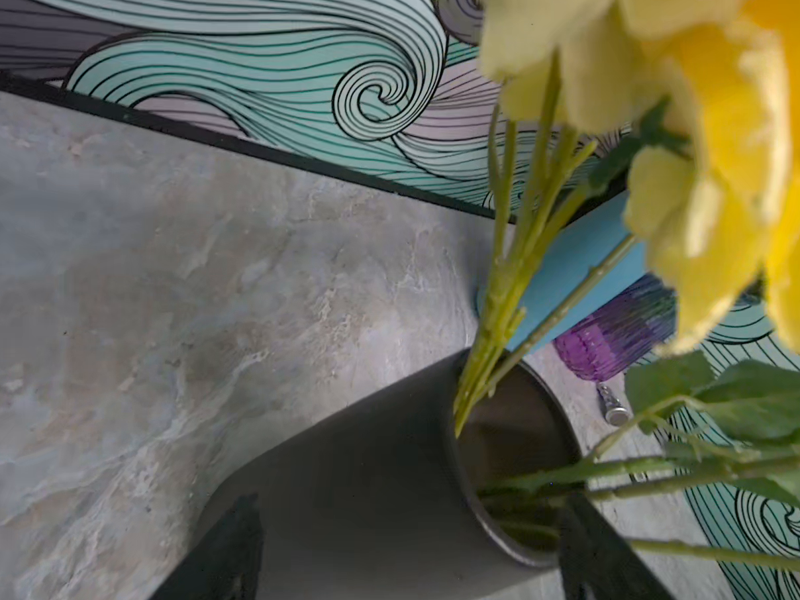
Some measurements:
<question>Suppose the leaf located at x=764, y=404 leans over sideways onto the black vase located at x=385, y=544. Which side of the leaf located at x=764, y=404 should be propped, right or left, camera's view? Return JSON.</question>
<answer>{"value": "left"}</answer>
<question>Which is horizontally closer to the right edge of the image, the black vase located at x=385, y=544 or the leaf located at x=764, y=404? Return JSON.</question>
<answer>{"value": "the leaf"}</answer>
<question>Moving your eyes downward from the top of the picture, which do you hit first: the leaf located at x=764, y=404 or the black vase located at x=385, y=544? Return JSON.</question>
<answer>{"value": "the leaf"}</answer>
